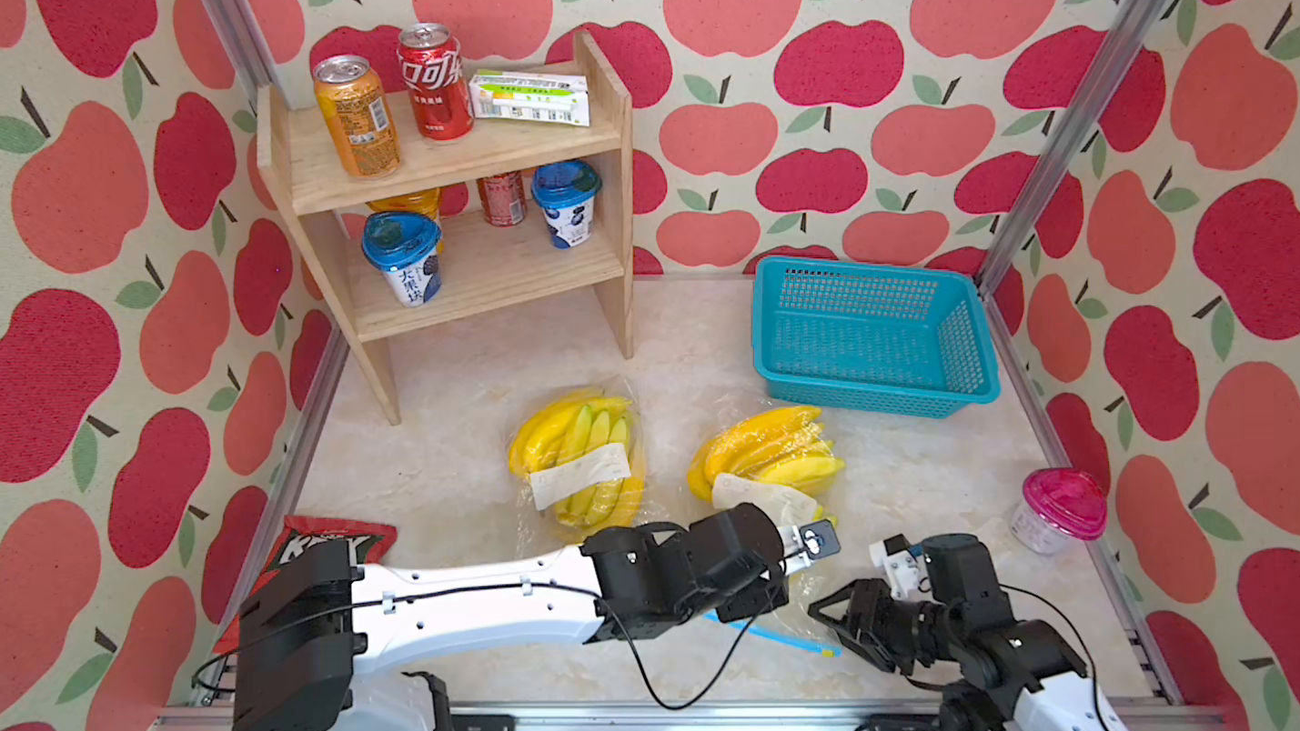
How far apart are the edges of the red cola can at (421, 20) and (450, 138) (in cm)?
12.4
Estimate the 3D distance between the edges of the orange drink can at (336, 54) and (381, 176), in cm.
12.4
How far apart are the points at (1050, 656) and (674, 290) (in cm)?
79.3
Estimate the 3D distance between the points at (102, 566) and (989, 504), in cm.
109.7
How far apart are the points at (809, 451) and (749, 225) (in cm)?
46.0
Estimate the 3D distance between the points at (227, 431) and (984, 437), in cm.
109.0
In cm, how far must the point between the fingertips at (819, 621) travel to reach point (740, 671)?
11.5
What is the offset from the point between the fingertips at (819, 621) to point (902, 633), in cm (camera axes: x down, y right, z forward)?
-3.0, 6.2, -10.2
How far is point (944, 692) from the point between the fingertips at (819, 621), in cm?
15.7
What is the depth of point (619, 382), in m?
0.986
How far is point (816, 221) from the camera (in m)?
1.191
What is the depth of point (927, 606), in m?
0.722
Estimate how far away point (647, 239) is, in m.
1.209
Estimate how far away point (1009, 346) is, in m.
1.193
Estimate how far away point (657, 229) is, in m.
1.195
